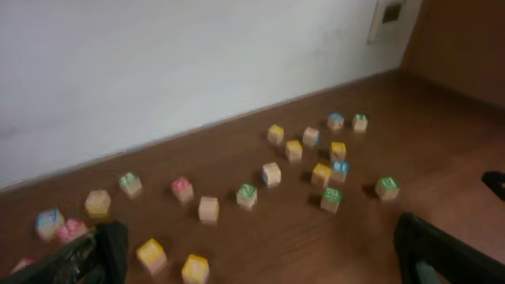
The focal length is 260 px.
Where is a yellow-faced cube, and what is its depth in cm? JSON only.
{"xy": [321, 173], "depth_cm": 53.4}
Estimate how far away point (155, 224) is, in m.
0.475
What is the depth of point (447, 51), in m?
0.876
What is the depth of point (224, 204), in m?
0.511
